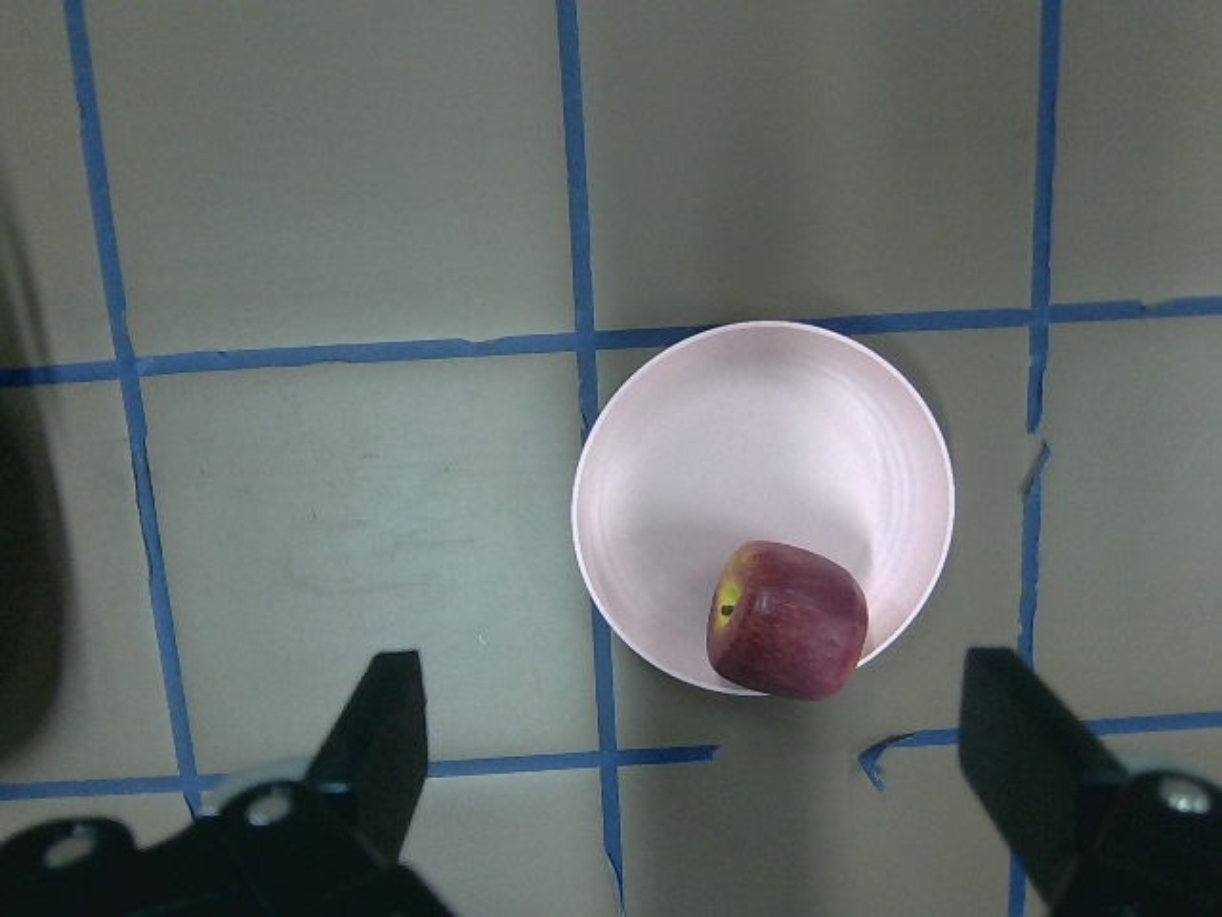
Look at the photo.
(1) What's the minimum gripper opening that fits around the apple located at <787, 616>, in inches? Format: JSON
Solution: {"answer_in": 3.0}
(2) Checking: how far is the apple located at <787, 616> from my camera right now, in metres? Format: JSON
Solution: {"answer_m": 0.413}
